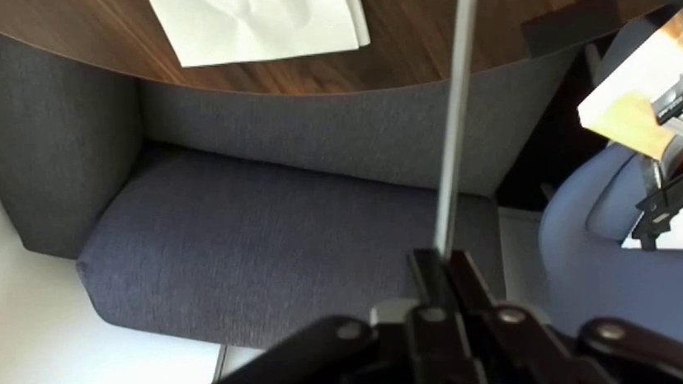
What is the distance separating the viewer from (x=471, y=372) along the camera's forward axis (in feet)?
0.325

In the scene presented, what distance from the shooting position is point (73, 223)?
1.352m

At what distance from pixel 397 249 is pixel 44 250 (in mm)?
882

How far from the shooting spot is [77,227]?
1361 mm

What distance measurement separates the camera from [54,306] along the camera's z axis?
1.474 metres

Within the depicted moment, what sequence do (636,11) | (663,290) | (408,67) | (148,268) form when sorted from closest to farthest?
(636,11)
(408,67)
(148,268)
(663,290)

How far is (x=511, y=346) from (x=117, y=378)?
1480 mm

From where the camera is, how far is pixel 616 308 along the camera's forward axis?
1402 millimetres

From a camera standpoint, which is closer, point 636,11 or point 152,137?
point 636,11

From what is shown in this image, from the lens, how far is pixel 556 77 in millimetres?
1214

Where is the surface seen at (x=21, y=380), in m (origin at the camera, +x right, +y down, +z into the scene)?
(-0.747, 0.440, 1.371)

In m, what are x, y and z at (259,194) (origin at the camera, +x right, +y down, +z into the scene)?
(-0.181, 0.007, 1.326)

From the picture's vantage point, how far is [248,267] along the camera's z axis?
1269 mm

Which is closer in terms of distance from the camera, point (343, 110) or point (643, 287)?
point (343, 110)

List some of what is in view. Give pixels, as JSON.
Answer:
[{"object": "ladle", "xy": [459, 90]}]

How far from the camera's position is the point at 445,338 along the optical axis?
11.7cm

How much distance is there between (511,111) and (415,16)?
935mm

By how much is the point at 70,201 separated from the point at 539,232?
1.088 metres
